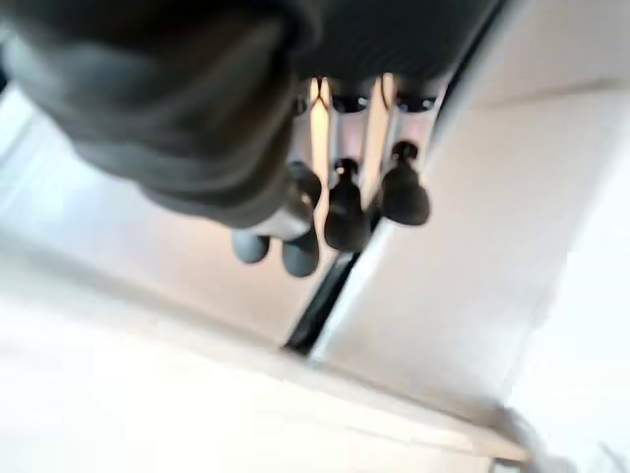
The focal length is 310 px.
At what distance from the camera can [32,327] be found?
0.151 metres

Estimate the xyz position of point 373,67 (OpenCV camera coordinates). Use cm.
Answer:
(1.7, -4.3, 7.4)

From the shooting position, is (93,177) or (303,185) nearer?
(303,185)

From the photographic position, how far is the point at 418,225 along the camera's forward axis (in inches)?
4.64

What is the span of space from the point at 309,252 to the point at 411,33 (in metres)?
0.073

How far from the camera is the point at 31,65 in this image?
0.142ft

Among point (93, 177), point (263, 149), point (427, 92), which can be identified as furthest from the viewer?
point (93, 177)

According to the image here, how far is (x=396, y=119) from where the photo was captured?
11.3 cm

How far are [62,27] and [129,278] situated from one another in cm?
21.6

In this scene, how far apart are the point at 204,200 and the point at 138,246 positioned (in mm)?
183

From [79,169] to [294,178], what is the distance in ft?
0.566

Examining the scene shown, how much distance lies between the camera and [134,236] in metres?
0.221

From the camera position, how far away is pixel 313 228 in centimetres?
11.7

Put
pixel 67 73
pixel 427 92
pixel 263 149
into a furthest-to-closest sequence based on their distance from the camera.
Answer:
pixel 427 92 > pixel 263 149 > pixel 67 73

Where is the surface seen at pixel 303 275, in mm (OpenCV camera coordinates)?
(1, 10, 128)

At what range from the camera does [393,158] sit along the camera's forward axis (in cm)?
12.1

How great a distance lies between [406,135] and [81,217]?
0.206m

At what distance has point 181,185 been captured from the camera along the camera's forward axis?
6.3 centimetres

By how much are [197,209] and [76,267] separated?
0.190m

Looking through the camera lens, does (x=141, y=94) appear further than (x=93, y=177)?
No

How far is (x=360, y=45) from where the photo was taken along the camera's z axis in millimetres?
67

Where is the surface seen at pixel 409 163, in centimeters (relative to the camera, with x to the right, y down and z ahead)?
(4.2, -3.4, 12.0)

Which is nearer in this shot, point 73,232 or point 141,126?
point 141,126
